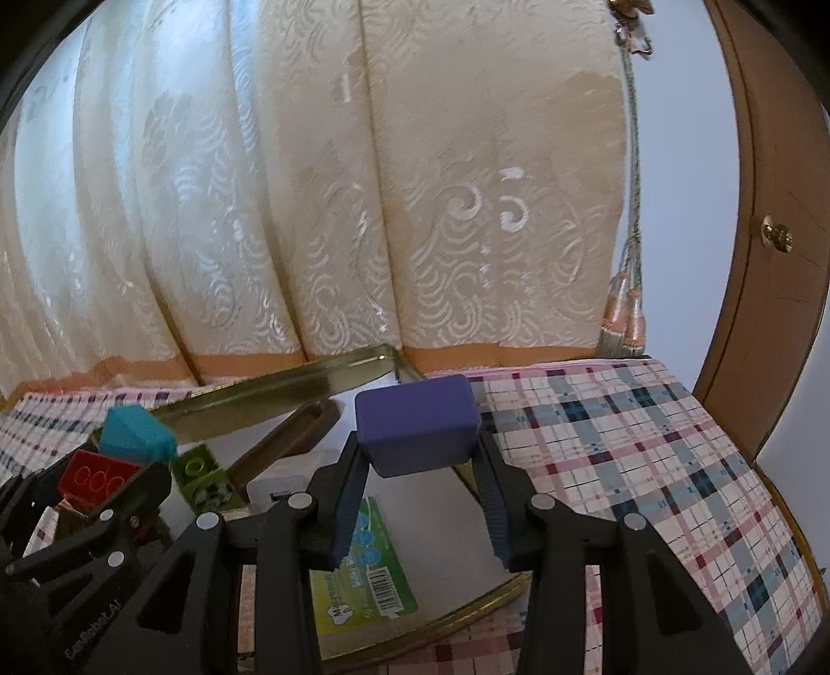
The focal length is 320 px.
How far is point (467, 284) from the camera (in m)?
0.25
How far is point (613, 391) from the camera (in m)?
0.26
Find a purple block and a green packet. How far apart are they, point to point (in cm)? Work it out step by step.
Purple block: pixel (413, 427), depth ≈ 9.7 cm
Green packet: pixel (370, 589), depth ≈ 10.8 cm
Offset in the image plane ≈ 7.9 cm
Depth offset = 10.8 − 9.7 = 1.1 cm
Distance = √(offset in the image plane² + depth offset²) = √(7.9² + 1.1²) = 8.0 cm
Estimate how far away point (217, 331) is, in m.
0.27
